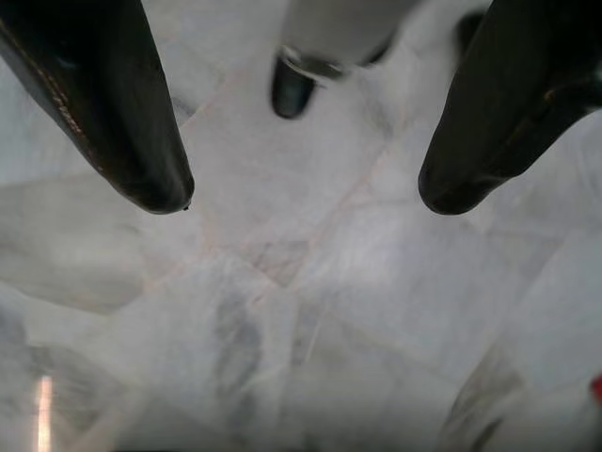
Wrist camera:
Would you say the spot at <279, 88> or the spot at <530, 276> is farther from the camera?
The spot at <530, 276> is the more distant one.
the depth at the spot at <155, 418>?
It's roughly 752 mm from the lens.
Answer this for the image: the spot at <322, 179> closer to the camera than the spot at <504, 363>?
Yes.
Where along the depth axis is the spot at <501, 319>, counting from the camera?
Depth: 755 mm.
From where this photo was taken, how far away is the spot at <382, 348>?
730 mm or so.
